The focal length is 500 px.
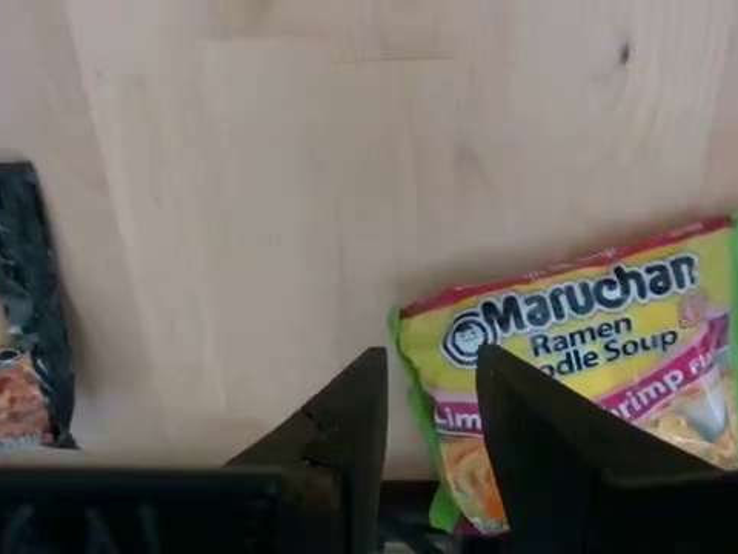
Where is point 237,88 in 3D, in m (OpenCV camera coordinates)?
(-0.048, -0.069, 0.183)

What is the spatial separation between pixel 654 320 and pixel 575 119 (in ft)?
0.260

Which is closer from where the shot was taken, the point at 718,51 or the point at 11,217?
the point at 718,51

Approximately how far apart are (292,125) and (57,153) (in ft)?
0.310

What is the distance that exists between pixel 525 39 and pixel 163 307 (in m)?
0.179

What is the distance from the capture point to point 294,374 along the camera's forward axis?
0.228 meters

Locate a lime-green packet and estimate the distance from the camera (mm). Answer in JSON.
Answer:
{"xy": [595, 362], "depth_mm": 183}

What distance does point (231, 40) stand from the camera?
177mm

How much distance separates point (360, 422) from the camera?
6.9cm

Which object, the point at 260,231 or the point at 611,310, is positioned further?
the point at 260,231

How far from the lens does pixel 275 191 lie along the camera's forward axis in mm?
196

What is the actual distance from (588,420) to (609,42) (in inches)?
5.92

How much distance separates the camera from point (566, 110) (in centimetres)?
17.7

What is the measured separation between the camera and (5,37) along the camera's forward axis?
182 millimetres

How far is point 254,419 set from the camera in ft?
0.788

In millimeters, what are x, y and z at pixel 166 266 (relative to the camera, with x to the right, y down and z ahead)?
(-85, -4, 212)

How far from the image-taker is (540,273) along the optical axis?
18.6 centimetres
